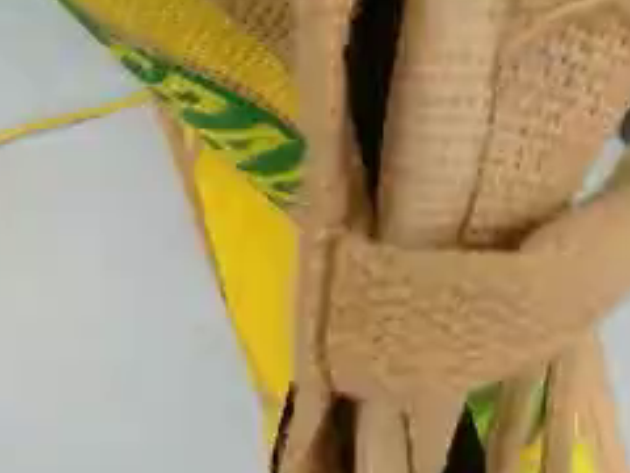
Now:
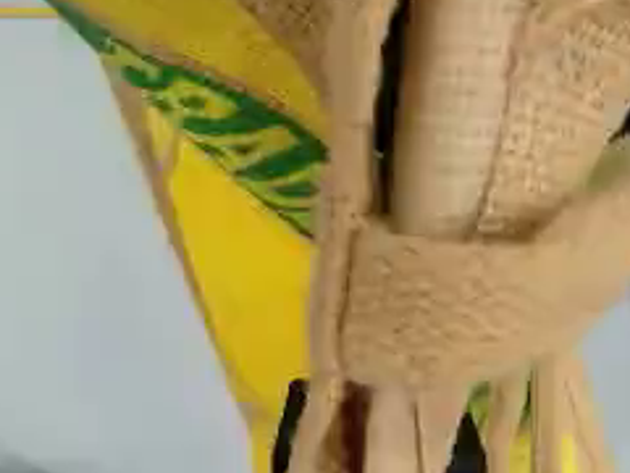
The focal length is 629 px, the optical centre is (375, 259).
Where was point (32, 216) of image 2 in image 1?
[126, 314]
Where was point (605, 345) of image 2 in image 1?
out of view
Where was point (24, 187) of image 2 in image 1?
[113, 287]
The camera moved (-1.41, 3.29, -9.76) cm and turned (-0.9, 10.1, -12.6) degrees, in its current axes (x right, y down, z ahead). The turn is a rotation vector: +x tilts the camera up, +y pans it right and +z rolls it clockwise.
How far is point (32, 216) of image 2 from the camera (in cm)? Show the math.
Same point in image 1: (126, 314)
Lens distortion: small
With the camera's turn undone = (126, 314) rotated by (0.9, -10.1, 12.6) degrees = (-18, 235)
Parallax in x = -18 − 32 = -50 px
Pixels from centre = -18 − 375 = -393 px
Depth = (focal length × move right − pixels from centre × move ahead) ÷ parallax = (629 × (-1.41) − (-393) × (-9.76)) ÷ (-50) = (-886.89 − 3835.68) ÷ (-50) = -4722.57 ÷ (-50) = 94.5 cm
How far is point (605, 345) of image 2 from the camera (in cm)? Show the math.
Same point in image 1: out of view, so can't triangulate
Depth ≈ 107.8 cm
